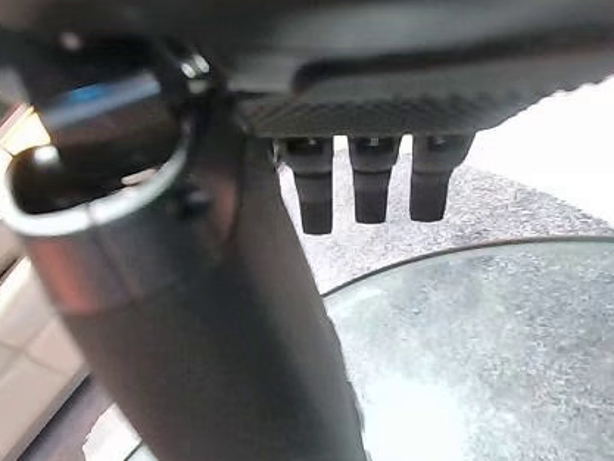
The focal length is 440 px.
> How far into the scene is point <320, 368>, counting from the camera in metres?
Around 0.065 metres
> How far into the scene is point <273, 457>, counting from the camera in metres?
Around 0.062 metres
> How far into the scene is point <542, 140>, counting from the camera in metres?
Around 0.675 metres
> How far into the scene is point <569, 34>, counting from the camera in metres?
Around 0.048 metres
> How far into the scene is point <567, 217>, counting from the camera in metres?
Around 0.541 metres
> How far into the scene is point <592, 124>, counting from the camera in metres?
Around 0.621 metres
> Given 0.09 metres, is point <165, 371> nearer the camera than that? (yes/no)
Yes
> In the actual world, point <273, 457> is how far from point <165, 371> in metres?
Around 0.021 metres
